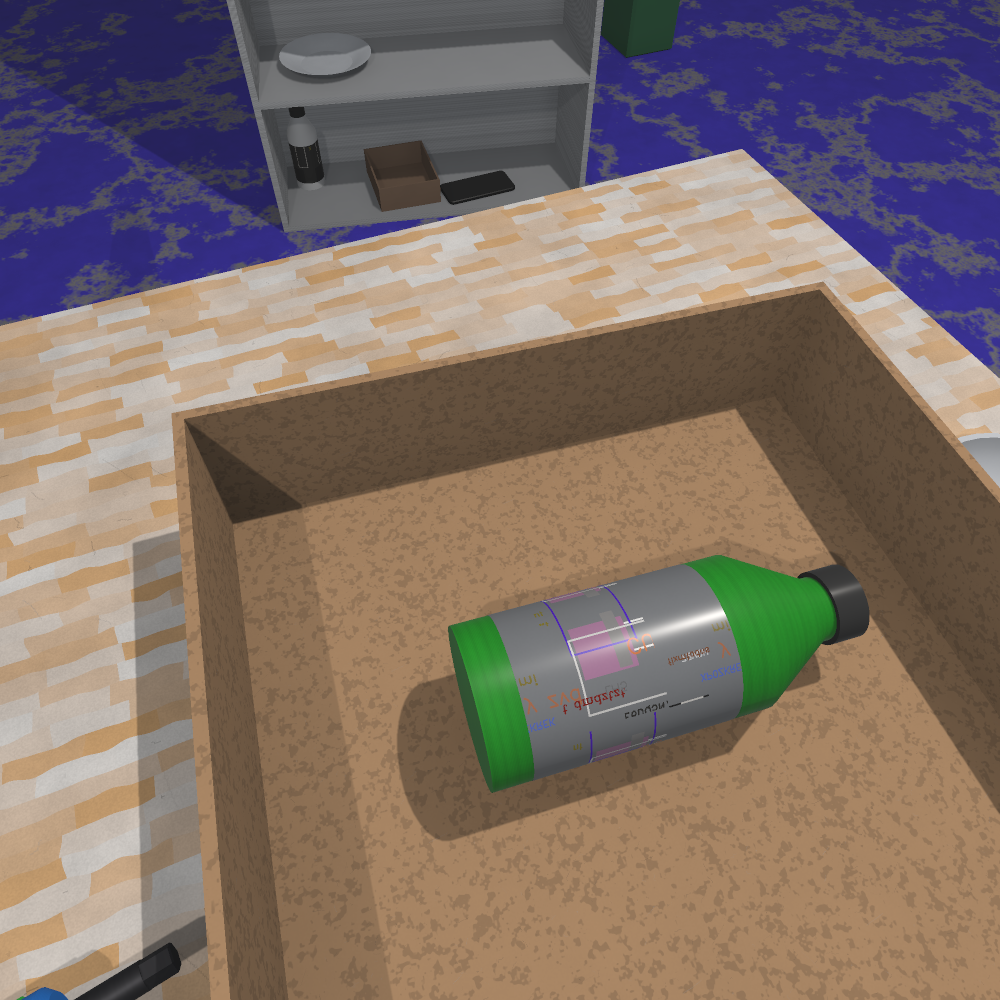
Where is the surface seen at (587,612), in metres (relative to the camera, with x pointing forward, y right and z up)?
(0.276, 0.031, -0.040)

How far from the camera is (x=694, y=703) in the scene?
0.889 ft

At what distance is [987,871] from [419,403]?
11.23 inches

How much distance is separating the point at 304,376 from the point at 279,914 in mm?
270

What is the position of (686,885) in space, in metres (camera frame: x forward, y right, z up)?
(0.278, 0.067, -0.139)

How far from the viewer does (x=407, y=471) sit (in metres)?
0.381

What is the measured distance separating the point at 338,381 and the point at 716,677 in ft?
0.625

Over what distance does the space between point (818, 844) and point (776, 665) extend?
2.86 inches

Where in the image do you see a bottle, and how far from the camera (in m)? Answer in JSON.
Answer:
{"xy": [641, 660], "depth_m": 0.266}

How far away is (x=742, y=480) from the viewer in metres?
0.388

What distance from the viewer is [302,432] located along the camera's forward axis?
0.339 metres

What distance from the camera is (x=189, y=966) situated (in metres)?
0.265

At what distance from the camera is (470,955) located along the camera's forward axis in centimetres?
26.5

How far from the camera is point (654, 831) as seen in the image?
0.289 meters

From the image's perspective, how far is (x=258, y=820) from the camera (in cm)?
27.6

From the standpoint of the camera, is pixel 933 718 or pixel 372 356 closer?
pixel 933 718

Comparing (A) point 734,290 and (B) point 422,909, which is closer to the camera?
(B) point 422,909

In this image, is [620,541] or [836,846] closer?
[836,846]
